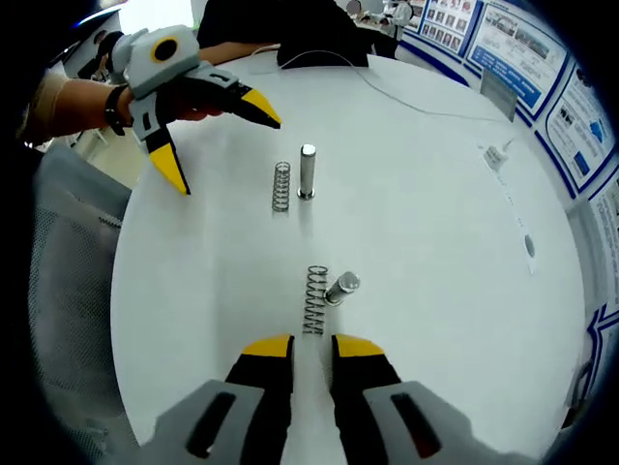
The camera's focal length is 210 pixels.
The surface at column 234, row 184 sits 7.7 inches from the camera.
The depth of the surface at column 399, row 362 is 5.3 inches.
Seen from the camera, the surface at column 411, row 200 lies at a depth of 7.9 inches.
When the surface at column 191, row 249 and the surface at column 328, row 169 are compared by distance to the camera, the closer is the surface at column 191, row 249.
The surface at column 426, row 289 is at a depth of 6.4 inches.
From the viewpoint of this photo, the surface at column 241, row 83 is 5.8 inches away.
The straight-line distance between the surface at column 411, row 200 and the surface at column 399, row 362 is 6.4 inches.
